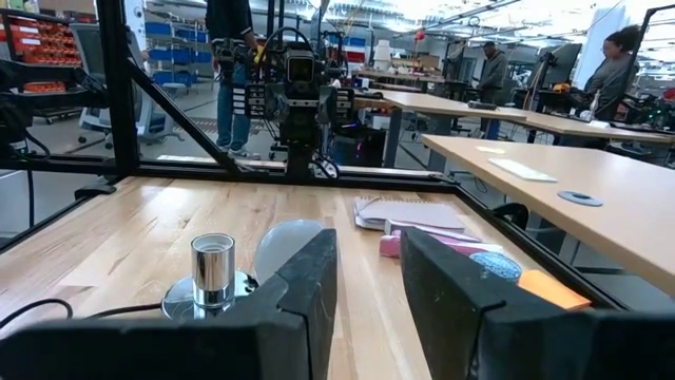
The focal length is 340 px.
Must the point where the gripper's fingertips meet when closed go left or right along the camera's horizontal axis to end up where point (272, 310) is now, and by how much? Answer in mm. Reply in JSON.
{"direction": "left", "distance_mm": 22}

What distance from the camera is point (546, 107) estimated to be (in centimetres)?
347.2

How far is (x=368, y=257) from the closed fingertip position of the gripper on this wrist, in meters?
0.384

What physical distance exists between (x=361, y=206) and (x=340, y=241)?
0.131 m

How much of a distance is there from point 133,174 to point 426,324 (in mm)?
787

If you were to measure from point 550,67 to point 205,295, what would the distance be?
13.712 feet

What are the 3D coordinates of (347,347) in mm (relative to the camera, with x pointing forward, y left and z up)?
(320, -10, -147)

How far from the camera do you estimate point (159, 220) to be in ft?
1.755

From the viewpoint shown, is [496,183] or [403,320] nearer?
[403,320]

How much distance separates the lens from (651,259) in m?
0.439

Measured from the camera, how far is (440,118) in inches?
93.11

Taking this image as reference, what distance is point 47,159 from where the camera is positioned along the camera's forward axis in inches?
28.03

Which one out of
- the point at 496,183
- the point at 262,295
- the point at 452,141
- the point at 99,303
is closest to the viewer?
the point at 262,295

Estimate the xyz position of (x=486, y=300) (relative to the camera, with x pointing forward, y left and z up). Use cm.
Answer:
(6.2, -2.7, -2.0)

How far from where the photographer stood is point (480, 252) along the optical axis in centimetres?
45.1

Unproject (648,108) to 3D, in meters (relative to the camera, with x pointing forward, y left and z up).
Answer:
(2.744, -2.526, 0.670)

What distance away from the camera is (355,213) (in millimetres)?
610

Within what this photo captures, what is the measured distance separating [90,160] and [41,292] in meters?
0.483

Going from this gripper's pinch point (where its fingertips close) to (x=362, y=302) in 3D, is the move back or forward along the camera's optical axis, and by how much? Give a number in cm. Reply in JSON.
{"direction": "forward", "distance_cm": 27.8}

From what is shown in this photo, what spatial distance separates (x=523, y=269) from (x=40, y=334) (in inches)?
21.43

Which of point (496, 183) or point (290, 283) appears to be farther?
point (496, 183)

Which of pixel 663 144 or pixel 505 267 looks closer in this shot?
pixel 505 267

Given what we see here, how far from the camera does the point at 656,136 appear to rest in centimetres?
237.7

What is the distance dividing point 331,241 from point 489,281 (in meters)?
0.041

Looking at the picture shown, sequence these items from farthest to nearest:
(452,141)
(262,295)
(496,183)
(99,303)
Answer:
(452,141)
(496,183)
(99,303)
(262,295)

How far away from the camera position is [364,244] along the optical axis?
0.521m

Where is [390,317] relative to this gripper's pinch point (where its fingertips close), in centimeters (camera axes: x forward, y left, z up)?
(25.9, -4.8, -11.8)
